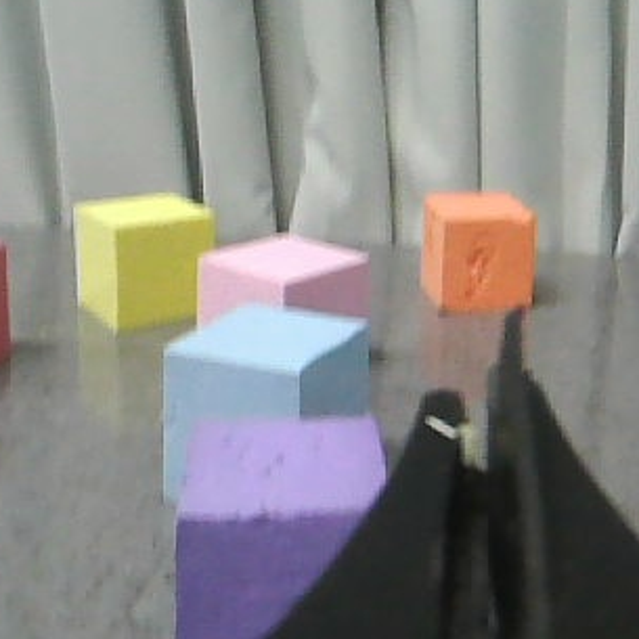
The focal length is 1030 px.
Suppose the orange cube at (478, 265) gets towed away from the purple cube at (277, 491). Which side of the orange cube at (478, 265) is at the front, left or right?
right

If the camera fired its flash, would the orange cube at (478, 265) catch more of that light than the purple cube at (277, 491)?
no

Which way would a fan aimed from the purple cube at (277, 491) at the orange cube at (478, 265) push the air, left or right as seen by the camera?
right

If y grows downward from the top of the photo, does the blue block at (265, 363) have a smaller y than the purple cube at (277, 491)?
yes

